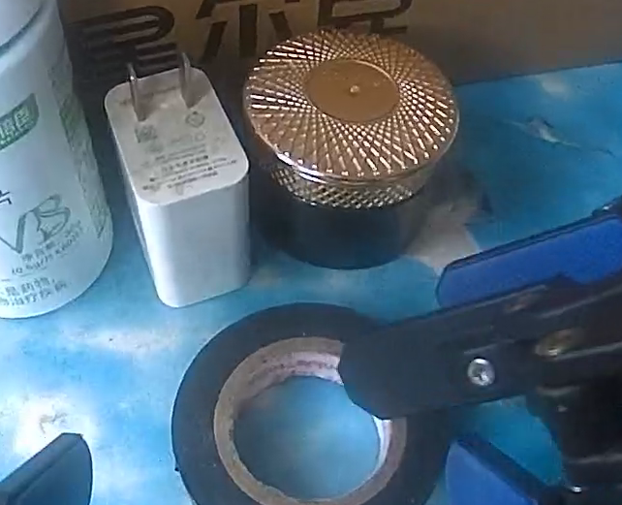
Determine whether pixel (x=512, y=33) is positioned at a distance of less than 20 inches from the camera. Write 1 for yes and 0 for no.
1
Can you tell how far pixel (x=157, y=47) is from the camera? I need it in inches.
7.7
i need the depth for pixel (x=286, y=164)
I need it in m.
0.183
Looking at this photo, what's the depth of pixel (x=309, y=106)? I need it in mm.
194
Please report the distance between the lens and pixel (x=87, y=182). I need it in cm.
18.0
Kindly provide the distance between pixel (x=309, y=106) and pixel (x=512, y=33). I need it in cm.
9.3
